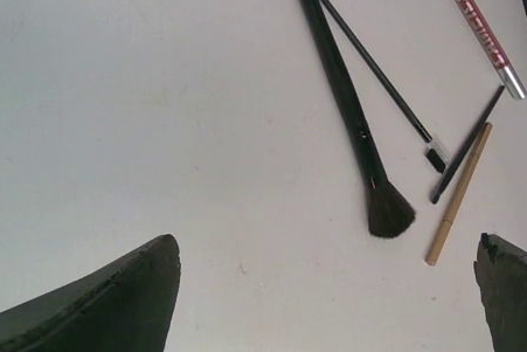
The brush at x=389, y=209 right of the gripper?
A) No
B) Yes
B)

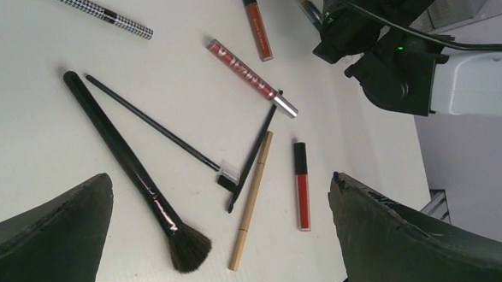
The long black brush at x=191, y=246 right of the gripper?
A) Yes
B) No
B)

